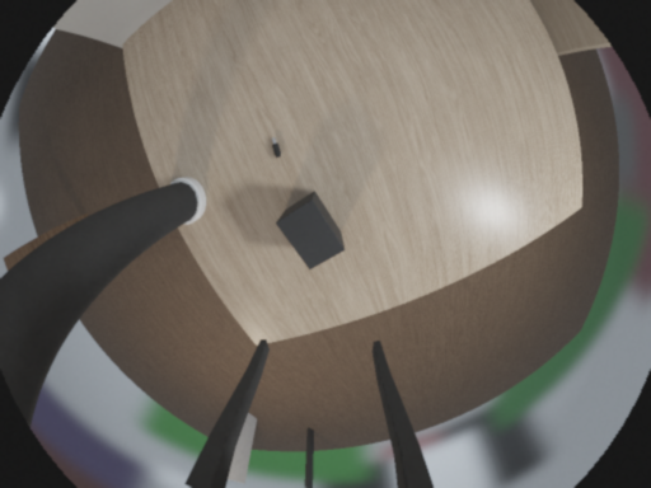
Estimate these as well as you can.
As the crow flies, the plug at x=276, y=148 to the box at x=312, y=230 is 0.149 m.
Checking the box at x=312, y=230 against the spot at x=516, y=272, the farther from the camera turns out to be the spot at x=516, y=272.
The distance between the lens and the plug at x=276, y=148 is 0.316 m.
